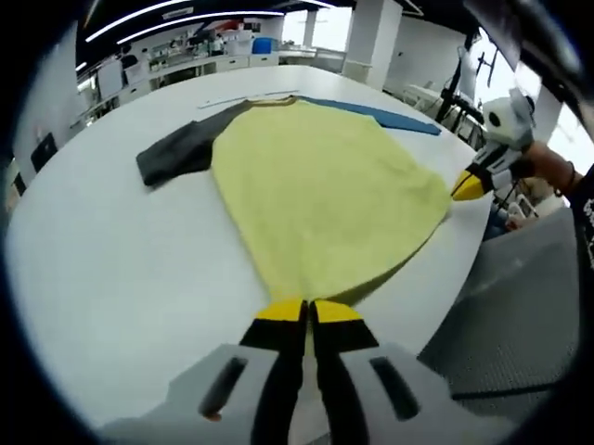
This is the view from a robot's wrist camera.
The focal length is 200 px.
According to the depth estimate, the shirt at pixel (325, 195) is 20.7 cm from the camera.
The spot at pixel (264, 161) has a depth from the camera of 23.3 cm.
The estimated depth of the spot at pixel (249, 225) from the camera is 17.4 cm.
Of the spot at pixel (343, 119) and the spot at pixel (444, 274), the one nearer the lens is the spot at pixel (444, 274).
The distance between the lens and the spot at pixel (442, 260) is 17.8 cm.
